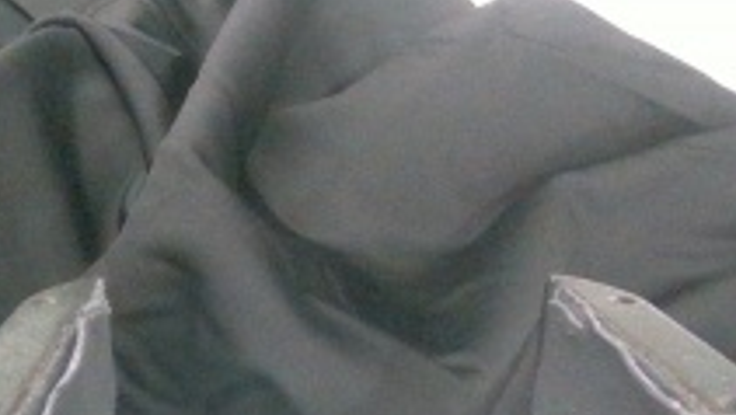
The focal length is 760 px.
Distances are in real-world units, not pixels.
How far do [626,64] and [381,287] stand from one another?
11.0 centimetres

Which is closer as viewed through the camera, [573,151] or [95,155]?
[95,155]

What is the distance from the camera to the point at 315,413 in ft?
0.517

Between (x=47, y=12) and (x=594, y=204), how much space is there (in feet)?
0.515

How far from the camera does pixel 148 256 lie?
16.0cm

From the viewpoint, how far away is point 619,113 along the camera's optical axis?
0.234 metres

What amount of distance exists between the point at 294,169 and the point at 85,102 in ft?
0.188

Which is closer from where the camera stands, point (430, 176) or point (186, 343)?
point (186, 343)

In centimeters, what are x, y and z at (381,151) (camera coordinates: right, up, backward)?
(0.3, 1.5, -21.2)

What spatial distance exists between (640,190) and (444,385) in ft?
0.281

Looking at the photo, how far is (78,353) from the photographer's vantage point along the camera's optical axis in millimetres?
82

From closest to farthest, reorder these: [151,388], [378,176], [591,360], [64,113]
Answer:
[591,360]
[151,388]
[64,113]
[378,176]

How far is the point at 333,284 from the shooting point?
0.184m

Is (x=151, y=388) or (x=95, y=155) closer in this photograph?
(x=151, y=388)

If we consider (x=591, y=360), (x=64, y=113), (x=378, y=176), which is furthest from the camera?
(x=378, y=176)

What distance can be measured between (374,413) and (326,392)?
0.011 m

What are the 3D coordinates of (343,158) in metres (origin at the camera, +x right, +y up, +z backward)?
(-0.007, 0.013, -0.209)

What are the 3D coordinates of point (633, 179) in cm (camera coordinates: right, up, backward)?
(7.1, 0.7, -22.1)

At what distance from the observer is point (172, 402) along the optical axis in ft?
0.495

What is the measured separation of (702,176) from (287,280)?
12.3 cm

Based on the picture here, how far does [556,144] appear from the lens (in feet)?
0.728

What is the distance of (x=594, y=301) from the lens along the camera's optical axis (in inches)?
3.90

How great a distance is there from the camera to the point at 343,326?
0.563 ft
